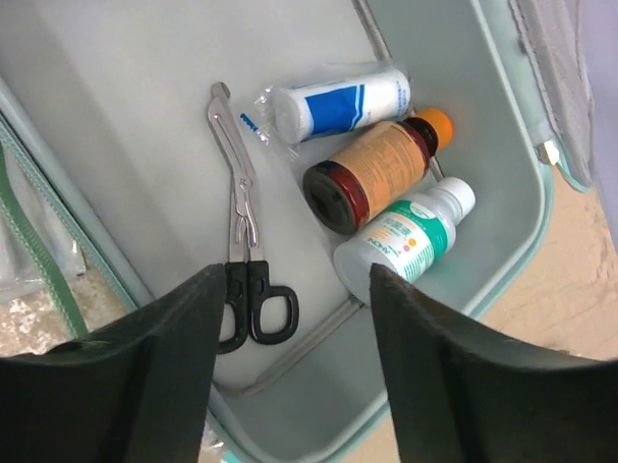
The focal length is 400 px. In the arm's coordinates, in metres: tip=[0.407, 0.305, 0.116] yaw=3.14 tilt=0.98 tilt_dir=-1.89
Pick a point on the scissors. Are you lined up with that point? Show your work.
Scissors: at (249, 289)
Spot straight below the gripper: (236, 262)
Offset right in the image ≈ 0.007 m
Offset up in the image ≈ -0.015 m
Image right, in the arm's axes = (cos(yaw), sin(yaw)) = (cos(3.14), sin(3.14)) = (-1.000, 0.002)
Image up, in the arm's axes = (-sin(yaw), cos(yaw)) = (-0.002, -1.000)
Move = offset right × image right + offset up × image up = 0.007 × (-1.000, 0.002) + (-0.015) × (-0.002, -1.000) = (-0.007, 0.015) m
New position = tip + move = (0.407, 0.305) + (-0.007, 0.015) = (0.400, 0.320) m
Distance to move = √((-0.007)² + 0.015²) = 0.017 m
Lined up (within 0.02 m)? 0.017 < 0.02, so yes
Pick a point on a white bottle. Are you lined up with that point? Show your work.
White bottle: at (412, 233)
Spot straight below the gripper: (236, 262)
Offset right in the image ≈ 0.093 m
Offset up in the image ≈ 0.016 m
Image right, in the arm's axes = (cos(yaw), sin(yaw)) = (cos(3.14), sin(3.14)) = (-1.000, 0.002)
Image up, in the arm's axes = (-sin(yaw), cos(yaw)) = (-0.002, -1.000)
Move = offset right × image right + offset up × image up = 0.093 × (-1.000, 0.002) + 0.016 × (-0.002, -1.000) = (-0.093, -0.016) m
New position = tip + move = (0.407, 0.305) + (-0.093, -0.016) = (0.314, 0.289) m
Distance to move = √((-0.093)² + (-0.016)²) = 0.094 m
Lined up (within 0.02 m)? 0.094 ≥ 0.02, so no
